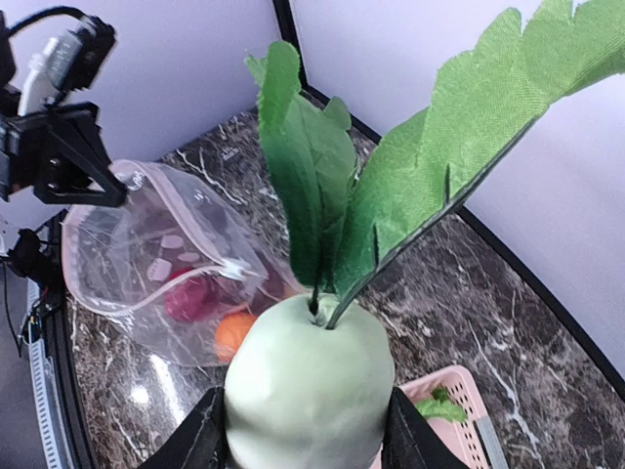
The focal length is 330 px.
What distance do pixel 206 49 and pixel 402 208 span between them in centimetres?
76.6

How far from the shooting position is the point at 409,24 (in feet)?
1.341

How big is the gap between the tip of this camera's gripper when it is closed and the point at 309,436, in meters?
0.019

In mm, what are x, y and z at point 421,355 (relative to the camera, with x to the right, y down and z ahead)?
(154, 156, 398)

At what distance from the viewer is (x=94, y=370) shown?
1.507 feet

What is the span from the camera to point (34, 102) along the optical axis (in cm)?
18.1

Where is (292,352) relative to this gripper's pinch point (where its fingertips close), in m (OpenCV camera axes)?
(-0.003, -0.022, -0.011)

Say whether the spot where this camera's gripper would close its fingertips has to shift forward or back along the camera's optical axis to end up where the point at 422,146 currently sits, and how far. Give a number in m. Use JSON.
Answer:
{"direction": "back", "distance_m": 0.023}

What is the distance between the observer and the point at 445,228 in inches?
19.58

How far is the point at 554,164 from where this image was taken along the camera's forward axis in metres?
0.321

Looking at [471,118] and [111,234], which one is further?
[111,234]

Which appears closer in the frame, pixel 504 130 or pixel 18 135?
pixel 504 130

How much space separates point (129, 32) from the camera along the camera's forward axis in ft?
1.799

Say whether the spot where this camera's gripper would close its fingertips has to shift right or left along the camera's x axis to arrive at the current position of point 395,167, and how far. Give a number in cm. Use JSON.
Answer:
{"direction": "right", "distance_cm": 2.1}

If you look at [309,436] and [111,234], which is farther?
[111,234]

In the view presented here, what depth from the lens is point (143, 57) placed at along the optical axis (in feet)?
1.971

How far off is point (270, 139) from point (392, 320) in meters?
0.403

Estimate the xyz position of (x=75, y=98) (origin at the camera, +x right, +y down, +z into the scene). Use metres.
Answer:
(-0.495, -0.298, 0.570)

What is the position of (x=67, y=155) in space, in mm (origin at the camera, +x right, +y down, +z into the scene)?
(-167, -56, 193)

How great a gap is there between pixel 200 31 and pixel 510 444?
92.3 cm

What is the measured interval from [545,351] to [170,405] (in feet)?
1.745

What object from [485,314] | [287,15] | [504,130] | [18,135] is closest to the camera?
[504,130]

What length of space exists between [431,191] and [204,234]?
15.7 centimetres

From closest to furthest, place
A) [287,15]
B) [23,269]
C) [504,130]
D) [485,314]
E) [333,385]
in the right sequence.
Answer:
1. [504,130]
2. [333,385]
3. [485,314]
4. [23,269]
5. [287,15]

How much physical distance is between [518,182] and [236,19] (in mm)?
669

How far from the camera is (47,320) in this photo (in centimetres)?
53.4

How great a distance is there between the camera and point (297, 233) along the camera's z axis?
0.085m
